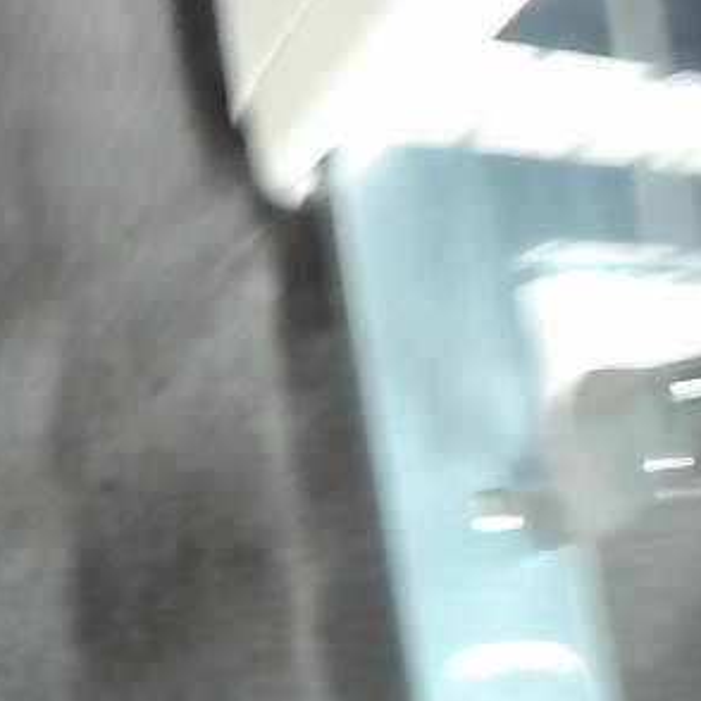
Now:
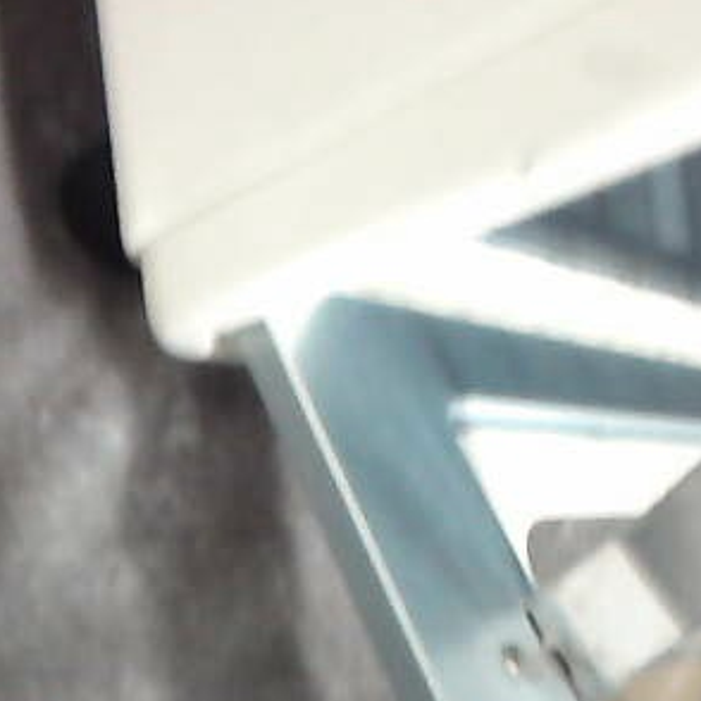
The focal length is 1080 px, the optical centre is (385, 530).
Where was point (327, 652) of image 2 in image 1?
hidden
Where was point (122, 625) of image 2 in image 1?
[287, 456]
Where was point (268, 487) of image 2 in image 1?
hidden
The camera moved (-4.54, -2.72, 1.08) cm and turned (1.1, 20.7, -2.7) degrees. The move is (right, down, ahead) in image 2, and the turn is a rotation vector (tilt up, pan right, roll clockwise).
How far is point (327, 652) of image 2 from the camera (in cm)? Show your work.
Same point in image 1: hidden, so can't triangulate
Depth ≈ 20.1 cm
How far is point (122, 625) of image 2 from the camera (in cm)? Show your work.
Same point in image 1: (287, 456)
Lens distortion: small
Without the rotation = (287, 456) rotated by (-1.1, -20.7, 2.7) degrees = (-135, 455)
Disparity in x = -135 - 122 = -257 px
Pixels from centre = -135 - 385 = -520 px
Depth = (focal length · move right - pixels from centre · move ahead) / disparity = (1080 · (-4.54) - (-520) · 1.08) / (-257) = (-4903.2 - (-561.6)) / (-257) = -4341.6 / (-257) = 16.9 cm
